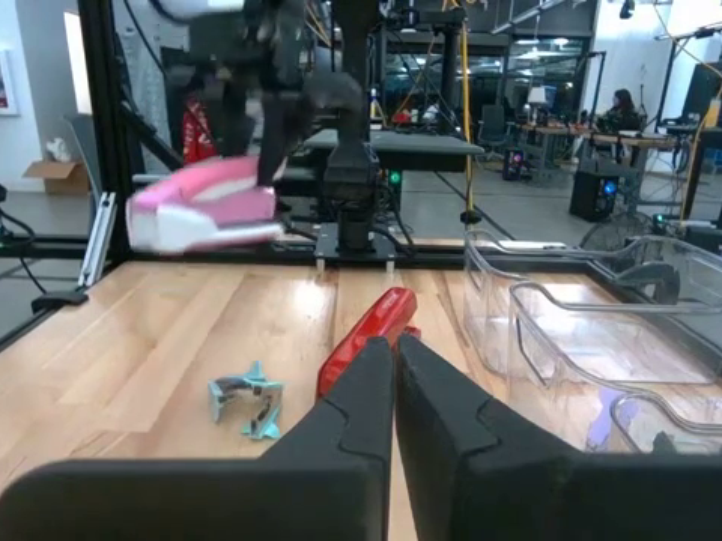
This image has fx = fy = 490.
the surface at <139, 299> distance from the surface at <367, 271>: 32.5 cm
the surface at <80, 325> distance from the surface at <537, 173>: 544.7 cm
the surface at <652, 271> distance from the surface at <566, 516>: 73.3 cm
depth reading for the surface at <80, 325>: 54.3 cm
